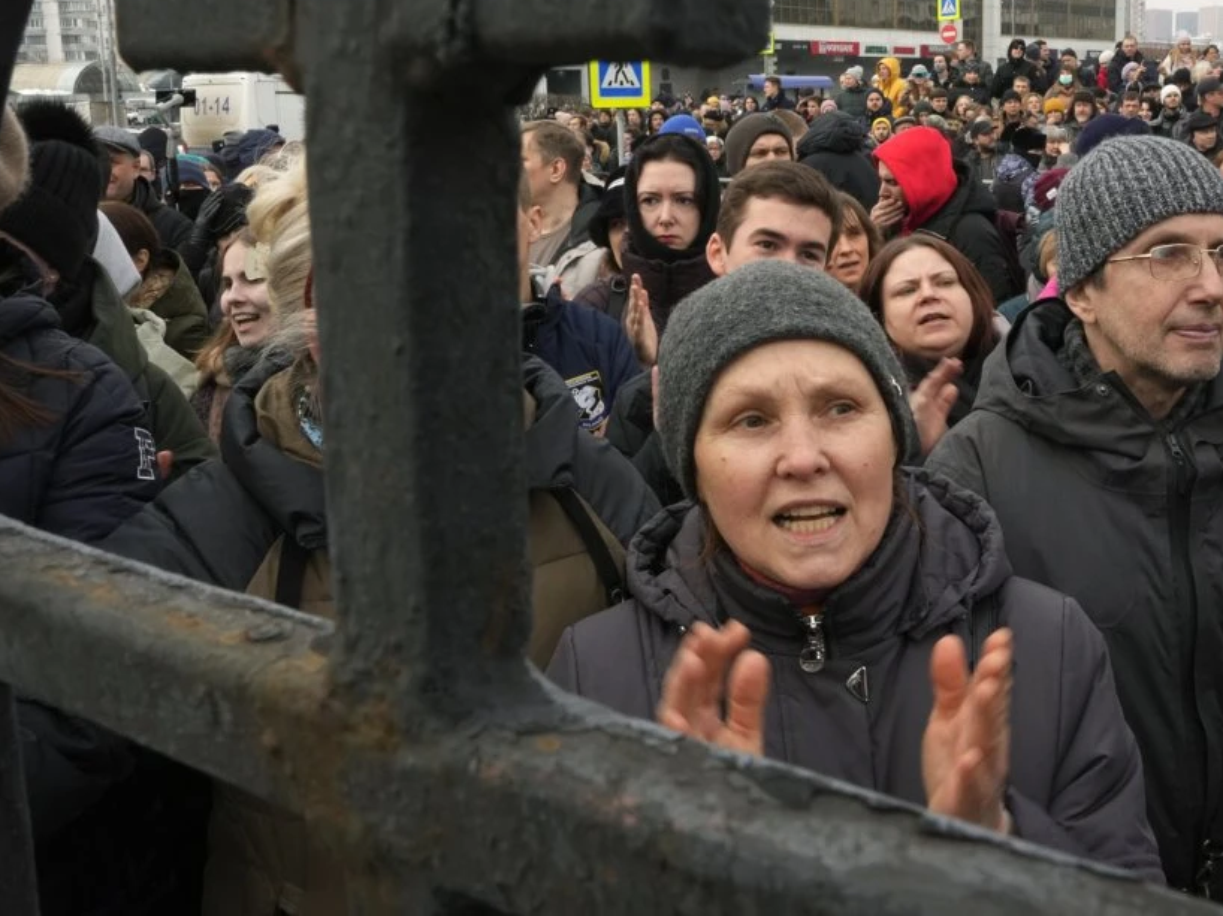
relative depth the eyeglasses on man's face at pixel (1195, 257) wrt the dark puffer jacket at pixel (894, 668): 0.48 m
camera depth of the person wearing glasses in crowd at pixel (1166, 504): 1.81 m
the knit hat with pattern at pixel (1134, 199) distance from lens: 1.96 m
farther item, the spot at (1062, 647) vs the spot at (1131, 387): the spot at (1131, 387)
the spot at (1193, 743) depth from viewpoint: 1.77 m
